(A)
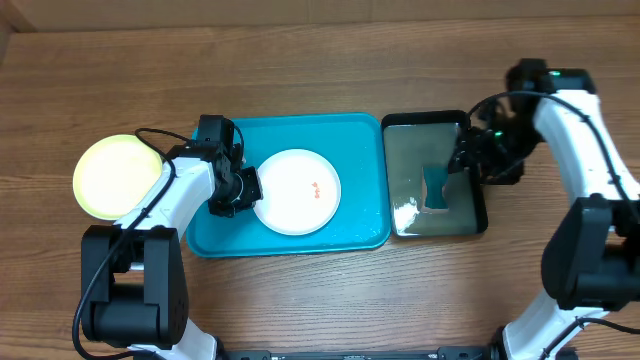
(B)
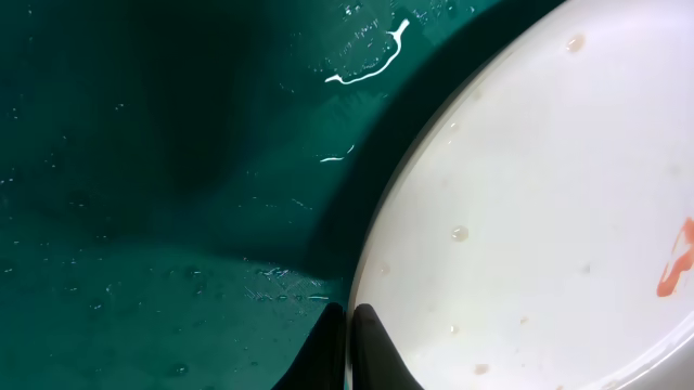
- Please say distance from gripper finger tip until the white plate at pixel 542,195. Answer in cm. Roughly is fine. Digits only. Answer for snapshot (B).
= 7
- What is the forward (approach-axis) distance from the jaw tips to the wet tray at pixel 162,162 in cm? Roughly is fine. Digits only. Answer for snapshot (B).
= 1
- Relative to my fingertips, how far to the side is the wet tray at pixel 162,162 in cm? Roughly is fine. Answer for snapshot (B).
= left by 4
